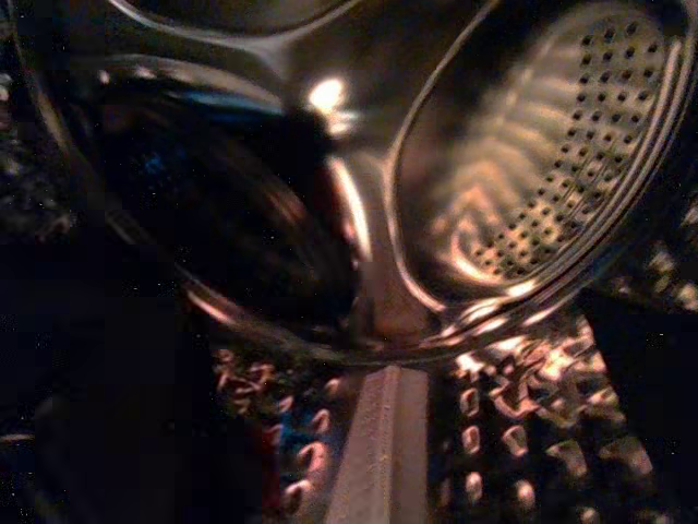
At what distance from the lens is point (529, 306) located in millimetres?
370

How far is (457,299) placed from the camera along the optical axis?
39.9 centimetres

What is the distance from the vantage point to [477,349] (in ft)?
1.278

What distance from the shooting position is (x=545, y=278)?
363 millimetres

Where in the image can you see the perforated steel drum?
[524,163]

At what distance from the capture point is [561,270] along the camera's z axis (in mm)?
354

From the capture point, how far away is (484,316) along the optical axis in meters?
0.390
